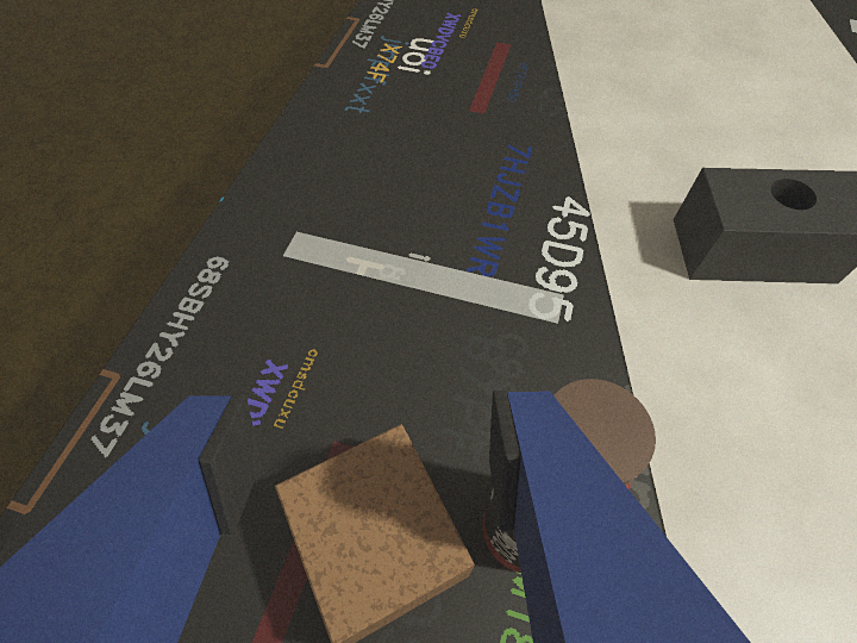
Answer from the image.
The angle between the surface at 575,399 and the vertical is 90°.
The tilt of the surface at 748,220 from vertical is 90°.
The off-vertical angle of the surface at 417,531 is 90°.
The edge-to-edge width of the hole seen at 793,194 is 0.026 m.
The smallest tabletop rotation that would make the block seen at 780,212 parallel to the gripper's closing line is 3°.
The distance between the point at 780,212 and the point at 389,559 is 0.283 m.
